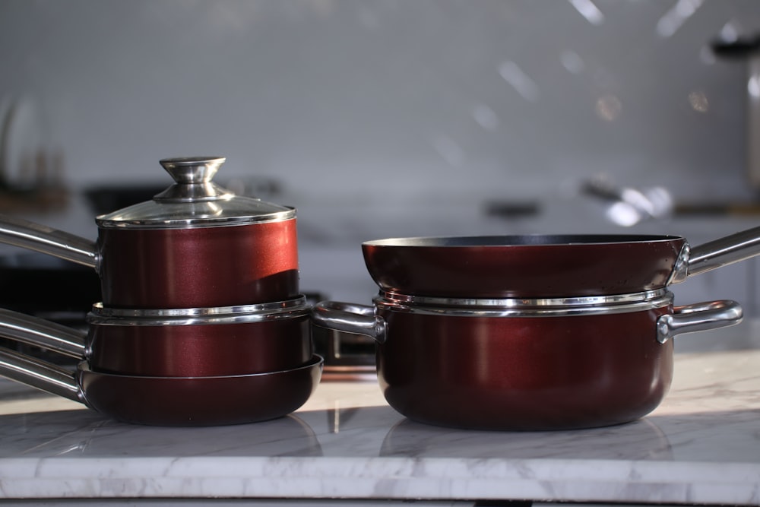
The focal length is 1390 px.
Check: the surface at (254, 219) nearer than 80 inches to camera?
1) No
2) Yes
2) Yes
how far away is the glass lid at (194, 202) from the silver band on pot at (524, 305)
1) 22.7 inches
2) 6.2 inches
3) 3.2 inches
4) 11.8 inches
4) 11.8 inches
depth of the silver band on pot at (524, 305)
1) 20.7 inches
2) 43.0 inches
2) 43.0 inches
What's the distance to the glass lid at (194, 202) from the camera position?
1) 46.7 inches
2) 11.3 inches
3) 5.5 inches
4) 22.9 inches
1) 46.7 inches
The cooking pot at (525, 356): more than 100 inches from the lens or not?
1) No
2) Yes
1) No
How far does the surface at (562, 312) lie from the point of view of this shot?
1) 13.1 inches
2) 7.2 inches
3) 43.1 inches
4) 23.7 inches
3) 43.1 inches
